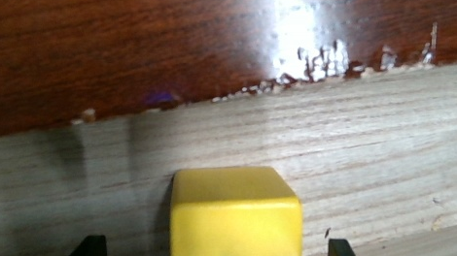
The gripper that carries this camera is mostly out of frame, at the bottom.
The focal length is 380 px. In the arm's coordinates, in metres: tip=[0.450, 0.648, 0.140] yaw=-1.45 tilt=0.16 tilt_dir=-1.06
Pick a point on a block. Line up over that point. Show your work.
Block: at (235, 245)
Spot straight below the gripper: (220, 247)
Error right in the picture ≈ 0.004 m
Error up in the picture ≈ 0.011 m
Picture right, in the arm's axes = (cos(yaw), sin(yaw)) = (cos(-1.45), sin(-1.45)) = (0.121, -0.993)
Picture up, in the arm's axes = (-sin(yaw), cos(yaw)) = (0.993, 0.121)
Move = error right × picture right + error up × picture up = 0.004 × (0.121, -0.993) + 0.011 × (0.993, 0.121) = (0.011, -0.003) m
Goal = tip + move = (0.450, 0.648) + (0.011, -0.003) = (0.461, 0.645) m
Length of the move = √(0.011² + (-0.003)²) = 0.011 m
Lined up to begin with (within 0.02 m)? 0.011 < 0.02, so yes
